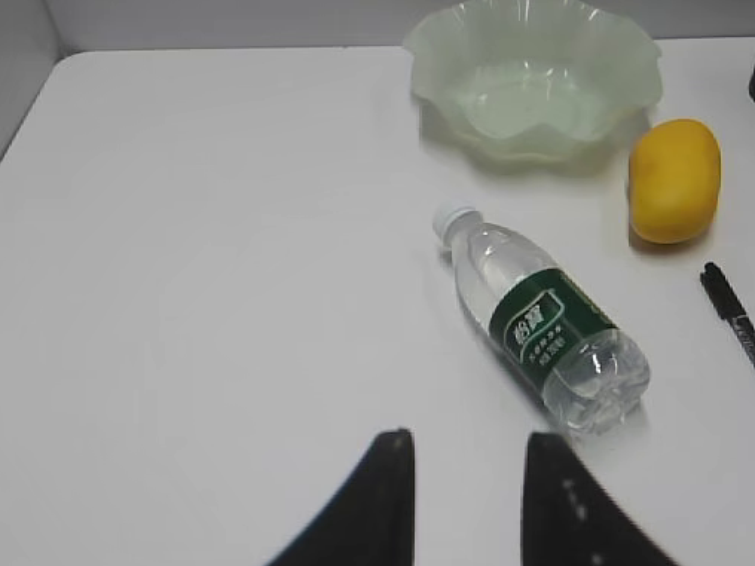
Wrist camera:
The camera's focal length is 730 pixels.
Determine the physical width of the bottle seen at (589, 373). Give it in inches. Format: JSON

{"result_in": 2.2}

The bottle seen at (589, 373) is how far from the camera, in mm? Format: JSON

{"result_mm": 382}

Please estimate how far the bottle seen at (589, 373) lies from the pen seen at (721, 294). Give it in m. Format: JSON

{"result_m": 0.145}

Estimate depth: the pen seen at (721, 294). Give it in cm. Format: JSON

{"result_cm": 47.6}

